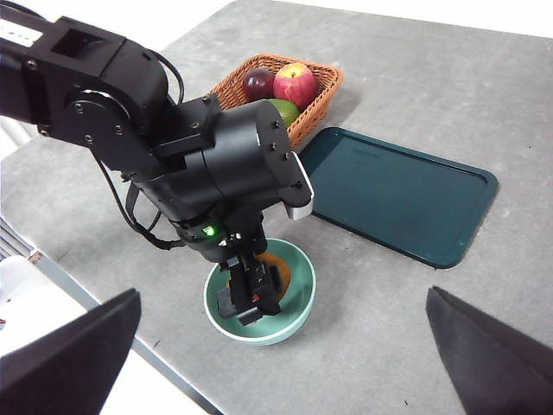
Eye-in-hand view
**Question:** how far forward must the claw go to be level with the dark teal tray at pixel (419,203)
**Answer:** 36.5 cm

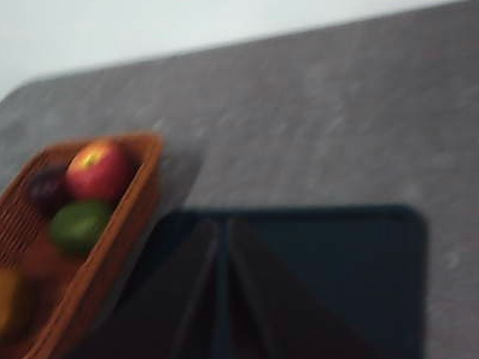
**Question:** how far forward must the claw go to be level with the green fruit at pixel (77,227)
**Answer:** 35.1 cm

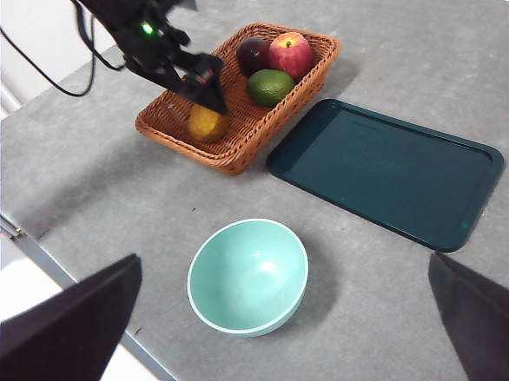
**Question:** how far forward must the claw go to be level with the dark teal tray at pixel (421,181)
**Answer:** 33.3 cm

